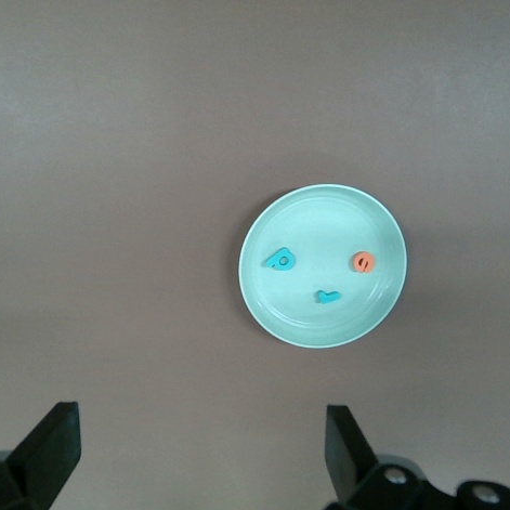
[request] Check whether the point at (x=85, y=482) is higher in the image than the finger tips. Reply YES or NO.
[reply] NO
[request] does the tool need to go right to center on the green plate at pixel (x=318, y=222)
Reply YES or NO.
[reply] YES
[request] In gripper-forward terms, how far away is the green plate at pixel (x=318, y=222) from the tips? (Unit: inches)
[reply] 13.5 in
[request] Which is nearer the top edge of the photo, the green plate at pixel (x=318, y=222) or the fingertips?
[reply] the green plate at pixel (x=318, y=222)
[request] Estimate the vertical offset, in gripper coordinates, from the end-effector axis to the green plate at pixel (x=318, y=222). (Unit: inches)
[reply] up: 2.6 in
